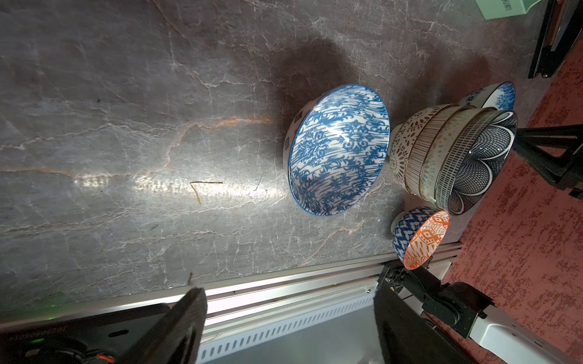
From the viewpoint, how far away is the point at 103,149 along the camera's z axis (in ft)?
0.496

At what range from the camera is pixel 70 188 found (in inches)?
5.93

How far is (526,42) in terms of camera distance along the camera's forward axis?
375 mm

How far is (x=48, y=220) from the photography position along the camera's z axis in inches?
5.96

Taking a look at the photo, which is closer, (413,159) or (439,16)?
(413,159)

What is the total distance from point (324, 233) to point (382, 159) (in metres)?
0.141

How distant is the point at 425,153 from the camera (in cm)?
22.0

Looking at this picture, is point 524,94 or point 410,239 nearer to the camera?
point 410,239

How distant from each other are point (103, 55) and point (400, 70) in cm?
29.4

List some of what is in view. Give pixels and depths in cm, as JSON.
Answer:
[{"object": "blue-white bowl", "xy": [337, 151], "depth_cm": 24.0}, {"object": "orange-white diamond bowl", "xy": [423, 240], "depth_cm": 41.0}]

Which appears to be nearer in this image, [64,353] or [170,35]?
[170,35]

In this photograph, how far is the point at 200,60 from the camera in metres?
0.158

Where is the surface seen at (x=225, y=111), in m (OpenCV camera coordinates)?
(-0.056, -0.057, 0.180)

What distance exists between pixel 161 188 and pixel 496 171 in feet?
1.235

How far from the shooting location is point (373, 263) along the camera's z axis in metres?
0.423

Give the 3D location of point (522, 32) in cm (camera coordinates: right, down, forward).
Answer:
(40.4, -24.2, 35.4)

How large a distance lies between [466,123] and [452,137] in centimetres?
1.7

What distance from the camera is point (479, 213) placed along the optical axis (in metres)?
0.638
